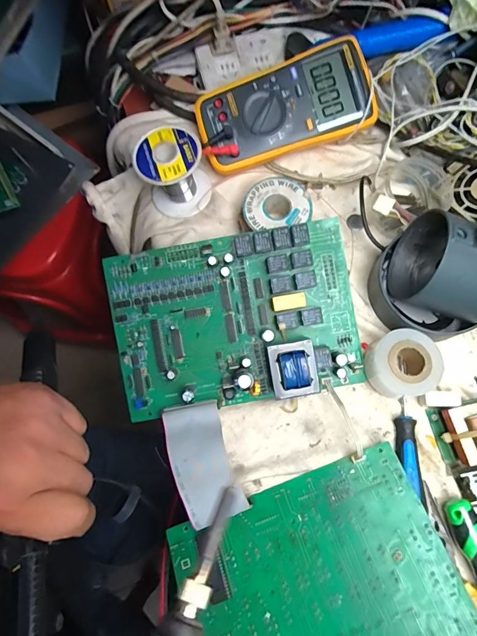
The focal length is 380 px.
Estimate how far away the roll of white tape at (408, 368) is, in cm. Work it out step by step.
Opposite edges: (364, 363), (443, 363)
Physical size ≈ 7.3 cm
Apparent size = 443 - 364 = 79 px
Distance from the camera = focal length × physical size / apparent size = 380 × 7.3 / 79 = 35.1 cm
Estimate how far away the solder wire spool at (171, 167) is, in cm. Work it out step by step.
Opposite edges: (159, 127), (184, 218)
Physical size ≈ 9.6 cm
Apparent size = √((184 - 159)² + (218 - 127)²) = 94 px
Distance from the camera = focal length × physical size / apparent size = 380 × 9.6 / 94 = 38.8 cm
